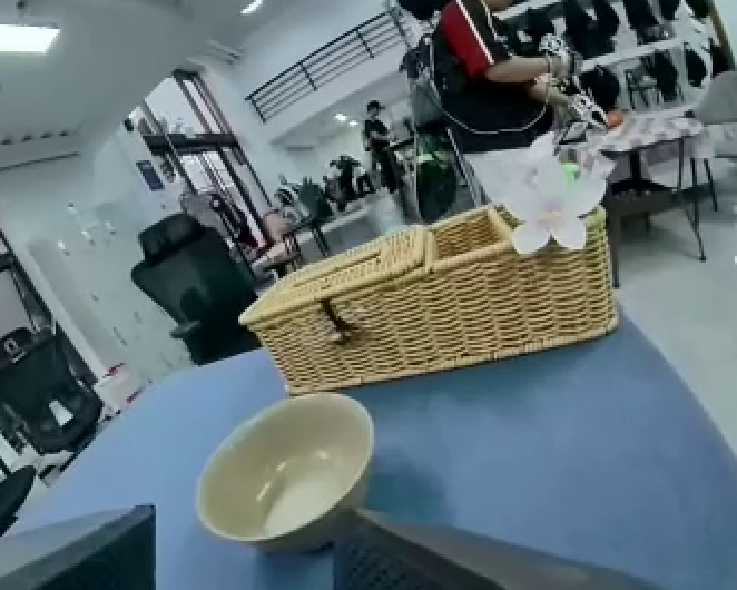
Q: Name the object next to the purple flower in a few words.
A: The flower is white, not purple; it's by a woven container.
Q: What is the distance between the camera and the wicker basket @ (450, 308)? No need to be exact.
A: 27 centimetres.
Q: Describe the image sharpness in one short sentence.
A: The image is somewhat soft and grainy, especially in the background.
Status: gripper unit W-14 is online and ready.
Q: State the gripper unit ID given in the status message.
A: Unit W-14
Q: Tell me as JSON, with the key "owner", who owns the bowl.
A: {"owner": "can't tell from the photo"}
